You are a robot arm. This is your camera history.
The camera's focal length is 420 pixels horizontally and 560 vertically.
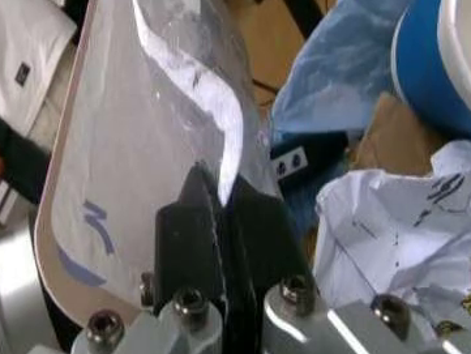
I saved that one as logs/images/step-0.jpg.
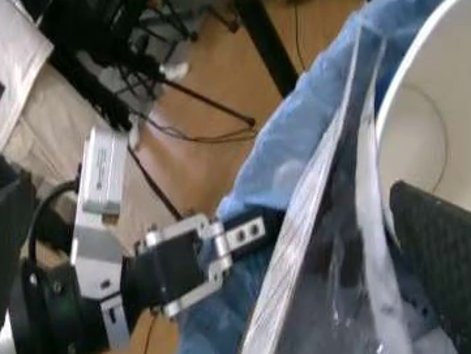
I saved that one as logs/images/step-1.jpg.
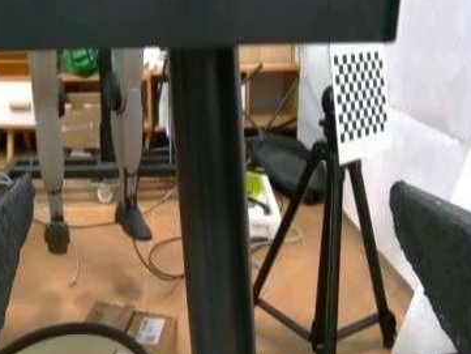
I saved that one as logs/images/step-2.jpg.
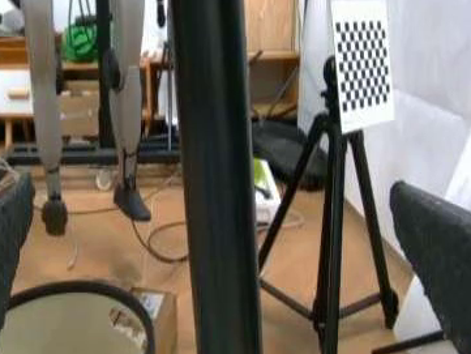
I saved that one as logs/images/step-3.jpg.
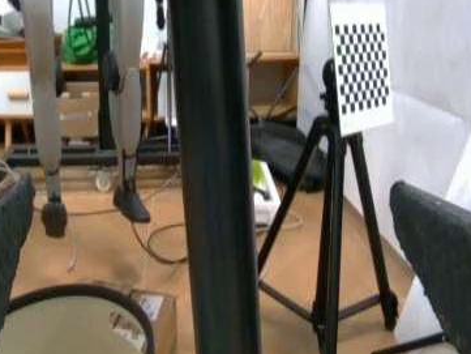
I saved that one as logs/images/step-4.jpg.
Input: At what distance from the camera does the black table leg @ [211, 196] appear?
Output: Estimated at 271 mm.
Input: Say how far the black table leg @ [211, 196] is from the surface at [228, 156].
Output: Just about 23 mm.
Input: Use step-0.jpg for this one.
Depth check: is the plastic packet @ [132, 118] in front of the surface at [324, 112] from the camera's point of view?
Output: yes
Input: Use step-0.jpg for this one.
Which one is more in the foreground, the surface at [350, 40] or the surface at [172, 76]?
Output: The surface at [172, 76] sits closer.
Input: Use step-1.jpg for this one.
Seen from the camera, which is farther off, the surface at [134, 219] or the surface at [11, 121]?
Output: It's the surface at [134, 219].
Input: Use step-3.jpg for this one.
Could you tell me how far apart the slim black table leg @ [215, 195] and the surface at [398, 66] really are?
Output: 1264 mm
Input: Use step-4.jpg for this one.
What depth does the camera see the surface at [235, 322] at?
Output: The surface at [235, 322] sits about 287 mm away.
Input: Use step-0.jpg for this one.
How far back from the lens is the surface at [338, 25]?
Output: Depth: 268 mm.
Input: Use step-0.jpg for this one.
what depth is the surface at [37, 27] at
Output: Maybe 1105 mm.
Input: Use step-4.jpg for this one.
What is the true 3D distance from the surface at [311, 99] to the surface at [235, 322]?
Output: ~1896 mm
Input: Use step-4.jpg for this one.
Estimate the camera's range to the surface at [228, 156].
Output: It's 268 mm away.
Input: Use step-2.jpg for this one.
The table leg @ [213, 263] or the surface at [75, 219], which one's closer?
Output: That would be the table leg @ [213, 263].
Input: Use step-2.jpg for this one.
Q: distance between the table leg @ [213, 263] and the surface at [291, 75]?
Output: 2163 mm
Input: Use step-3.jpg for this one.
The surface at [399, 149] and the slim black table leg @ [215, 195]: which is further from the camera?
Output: That would be the surface at [399, 149].
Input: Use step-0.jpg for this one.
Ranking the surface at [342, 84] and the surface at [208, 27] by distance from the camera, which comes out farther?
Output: It's the surface at [342, 84].
